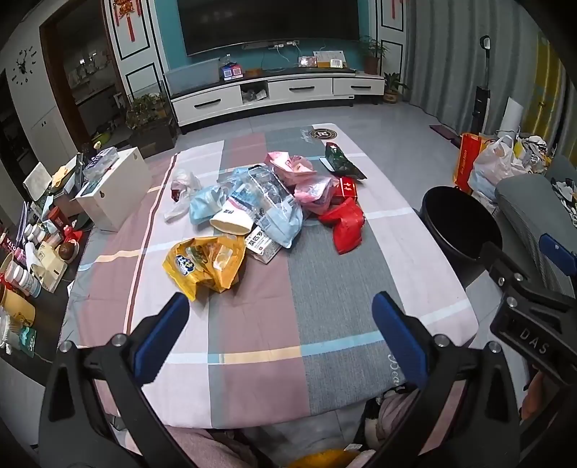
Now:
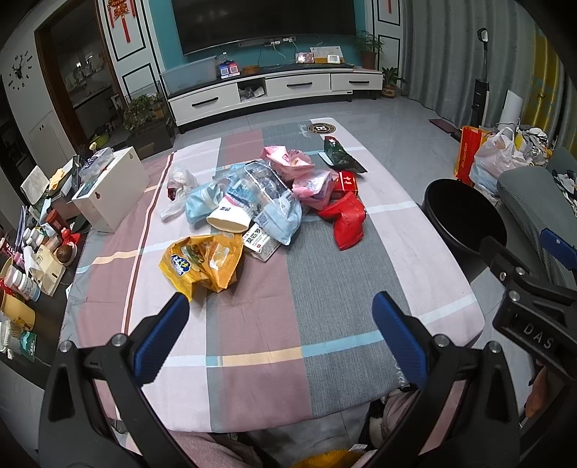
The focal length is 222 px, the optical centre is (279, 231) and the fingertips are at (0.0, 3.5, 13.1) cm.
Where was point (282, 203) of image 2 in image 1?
[284, 207]
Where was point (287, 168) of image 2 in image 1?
[290, 174]
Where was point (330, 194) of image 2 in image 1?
[330, 200]
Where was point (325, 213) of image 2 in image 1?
[325, 218]
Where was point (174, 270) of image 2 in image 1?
[178, 270]
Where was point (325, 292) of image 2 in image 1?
[324, 294]
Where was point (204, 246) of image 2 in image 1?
[208, 247]
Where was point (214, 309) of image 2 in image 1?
[216, 309]
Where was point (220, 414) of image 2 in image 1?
[221, 411]
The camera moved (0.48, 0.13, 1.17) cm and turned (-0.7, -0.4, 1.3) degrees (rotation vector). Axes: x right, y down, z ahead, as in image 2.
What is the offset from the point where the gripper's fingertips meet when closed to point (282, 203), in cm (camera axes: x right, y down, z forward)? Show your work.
Match in image 1: (284, 207)
Lens distortion: small
Without the rotation = (284, 207) rotated by (0.7, 0.4, -1.3) degrees = (285, 204)
Parallax in x = 285 - 282 = 3 px, too small to triangulate
Estimated depth ≈ 31.9 cm
Right of the camera = (x - centre x) × depth / focal length = (282 - 279) × 31.9 / 222 = 0.4 cm
Down from the camera = (y - centre y) × depth / focal length = (203 - 231) × 31.9 / 222 = -4.0 cm
Offset = (right, down, depth) - fingertips = (0.4, -4.0, 31.9) - (0.0, 3.5, 13.1) = (0.4, -7.5, 18.8) cm
Is that point where the fingertips would close? no
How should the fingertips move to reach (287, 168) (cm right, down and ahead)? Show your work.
Match in image 1: (290, 174)
Lens distortion: small
Without the rotation = (290, 174) rotated by (0.7, 0.4, -1.3) degrees = (290, 171)
Parallax in x = 290 - 287 = 3 px, too small to triangulate
Estimated depth ≈ 31.9 cm
Right of the camera ≈ 1.2 cm
Down from the camera ≈ -9.4 cm
Offset = (right, down, depth) - fingertips = (1.2, -9.4, 31.9) - (0.0, 3.5, 13.1) = (1.2, -12.9, 18.8) cm
Is that point where the fingertips would close? no
